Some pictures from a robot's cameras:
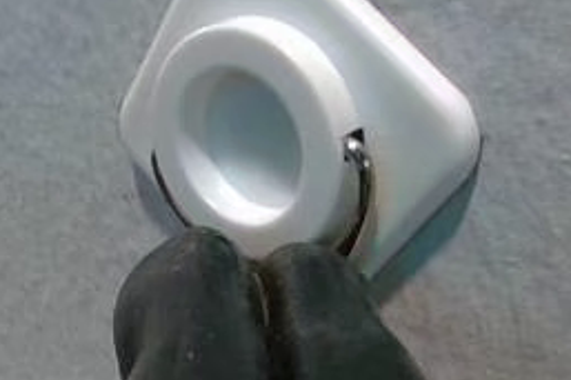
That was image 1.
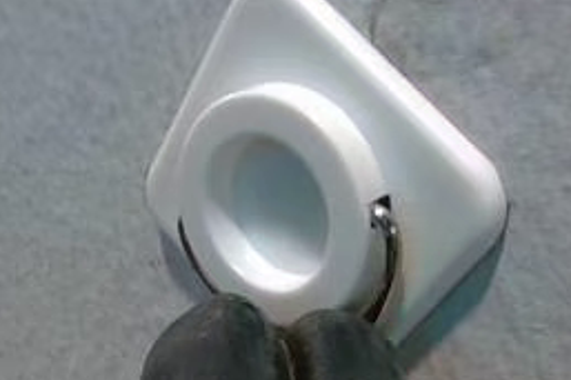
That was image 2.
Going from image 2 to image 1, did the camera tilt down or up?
Down

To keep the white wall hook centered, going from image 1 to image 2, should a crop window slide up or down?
Down

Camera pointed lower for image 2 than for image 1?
No

